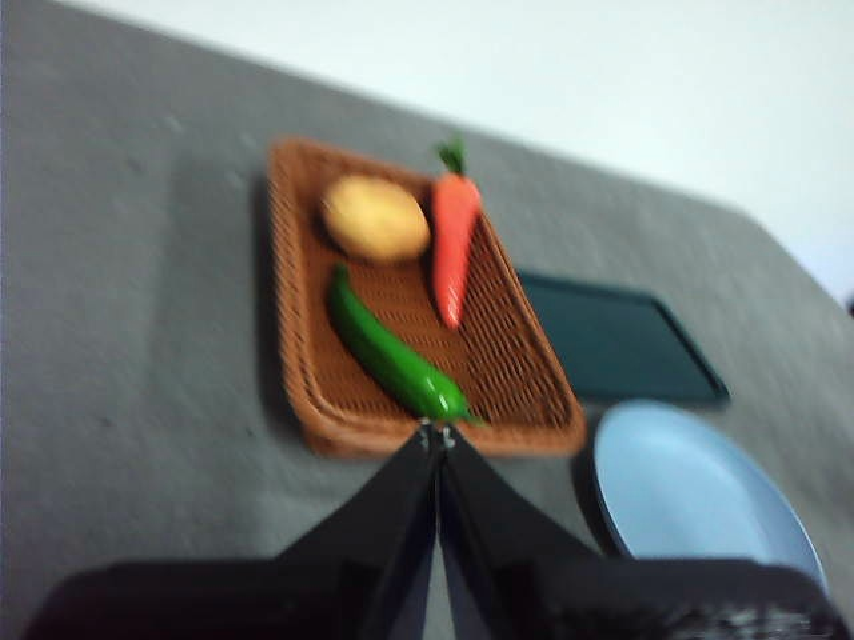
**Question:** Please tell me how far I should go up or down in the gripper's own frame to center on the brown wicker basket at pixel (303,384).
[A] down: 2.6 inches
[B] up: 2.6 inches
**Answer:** [A] down: 2.6 inches

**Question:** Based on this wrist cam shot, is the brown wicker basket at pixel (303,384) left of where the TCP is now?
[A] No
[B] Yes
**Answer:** [B] Yes

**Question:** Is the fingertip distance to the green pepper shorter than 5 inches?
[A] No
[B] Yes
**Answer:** [A] No

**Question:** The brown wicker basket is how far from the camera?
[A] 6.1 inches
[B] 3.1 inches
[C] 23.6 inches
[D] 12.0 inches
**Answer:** [D] 12.0 inches

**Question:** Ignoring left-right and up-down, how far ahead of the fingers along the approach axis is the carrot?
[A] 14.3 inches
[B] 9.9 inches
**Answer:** [A] 14.3 inches

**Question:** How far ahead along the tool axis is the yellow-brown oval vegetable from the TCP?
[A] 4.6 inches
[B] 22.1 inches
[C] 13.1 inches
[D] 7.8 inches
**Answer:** [C] 13.1 inches

